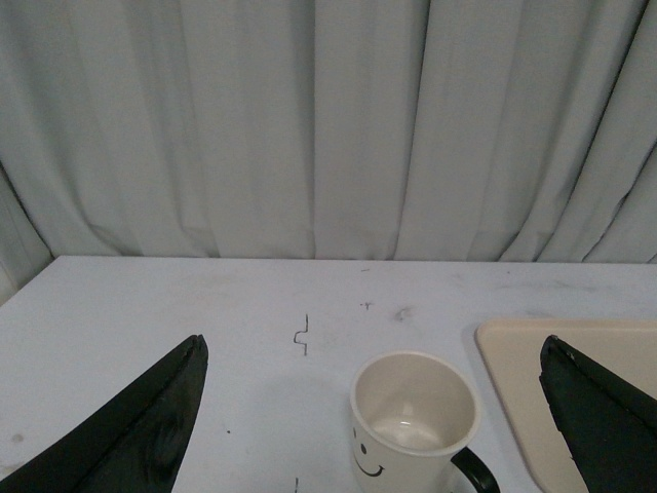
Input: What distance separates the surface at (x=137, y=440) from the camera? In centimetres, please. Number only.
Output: 7
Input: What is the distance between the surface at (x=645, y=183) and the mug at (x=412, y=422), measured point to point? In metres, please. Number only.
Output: 0.43
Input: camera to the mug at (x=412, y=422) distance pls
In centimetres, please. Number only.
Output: 38
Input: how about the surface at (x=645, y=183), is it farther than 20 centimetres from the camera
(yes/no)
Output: Yes.
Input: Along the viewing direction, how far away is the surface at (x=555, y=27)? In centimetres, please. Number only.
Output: 43
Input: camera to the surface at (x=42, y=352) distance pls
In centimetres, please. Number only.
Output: 46
